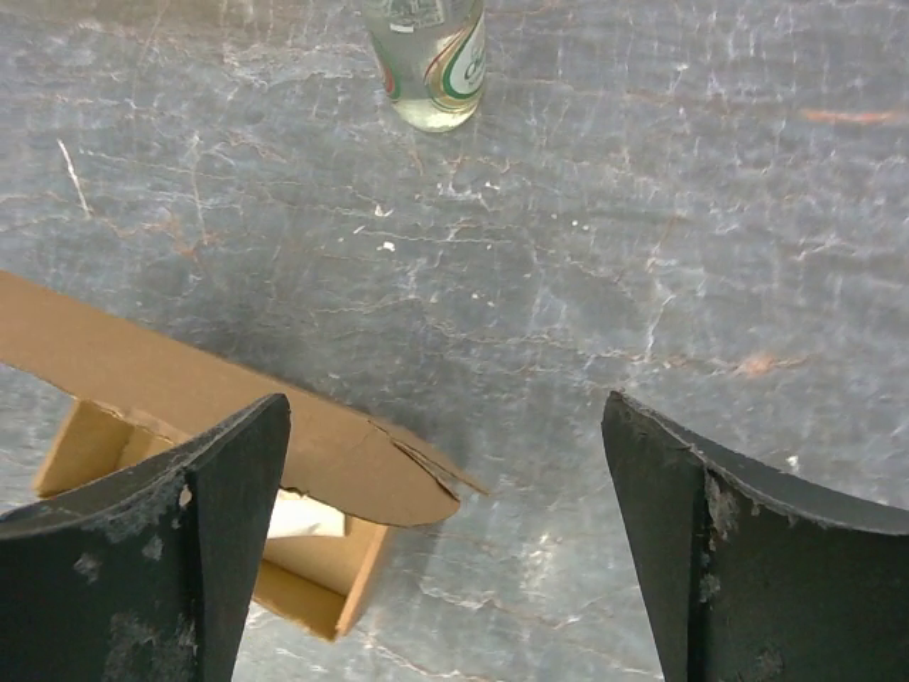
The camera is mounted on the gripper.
Which way should the gripper move sideways to bump into the small white paper slip at (298, 517), right or left, from the camera's view? left
Reading the camera's view from left to right, is the gripper reached before the small white paper slip at (298, 517)? no
Which border of the image, right or left, is farther from the plain brown cardboard paper box at (121, 401)? right
